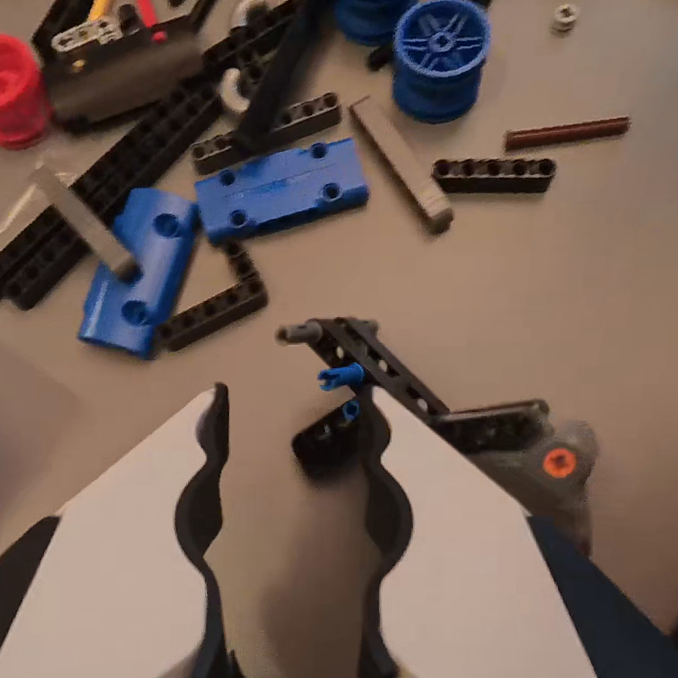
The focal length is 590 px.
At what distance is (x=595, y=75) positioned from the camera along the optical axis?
0.232m

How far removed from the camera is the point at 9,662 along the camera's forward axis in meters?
0.061

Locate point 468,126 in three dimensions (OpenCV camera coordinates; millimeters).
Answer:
(43, -68, 226)

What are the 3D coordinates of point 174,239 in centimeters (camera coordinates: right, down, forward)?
(-5.6, -2.9, 20.1)

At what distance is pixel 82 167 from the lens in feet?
0.738

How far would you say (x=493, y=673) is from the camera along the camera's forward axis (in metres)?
0.064

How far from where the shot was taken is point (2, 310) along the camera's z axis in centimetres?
20.3

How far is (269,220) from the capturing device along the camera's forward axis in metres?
0.206

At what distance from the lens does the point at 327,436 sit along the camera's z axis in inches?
6.79

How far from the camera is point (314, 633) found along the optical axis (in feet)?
0.522

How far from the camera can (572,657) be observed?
6.7 cm
